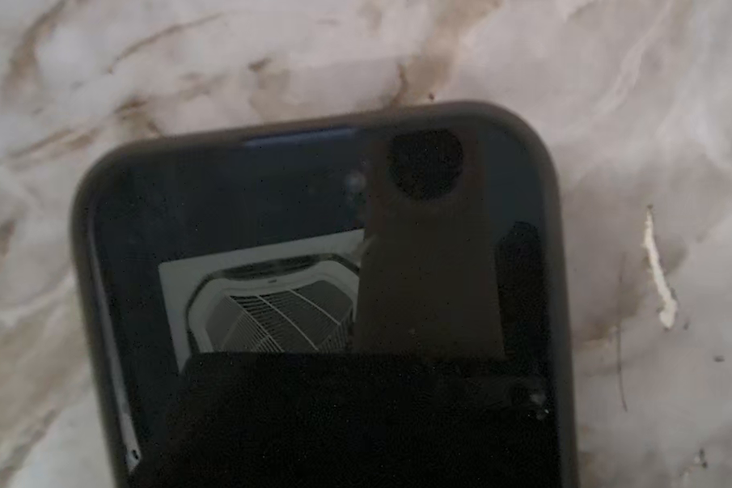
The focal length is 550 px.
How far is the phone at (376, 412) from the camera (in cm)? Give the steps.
Actual size: about 7.4 cm
Edges: (106, 435), (571, 396)
Size in the image = sqrt((571 - 106)^2 + (435 - 396)^2) = 467 px
Depth = focal length * actual size / size in the image = 550 * 7.4 / 467 = 8.7 cm
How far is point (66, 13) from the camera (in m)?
0.091
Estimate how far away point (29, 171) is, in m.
0.094
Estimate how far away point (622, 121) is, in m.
0.090
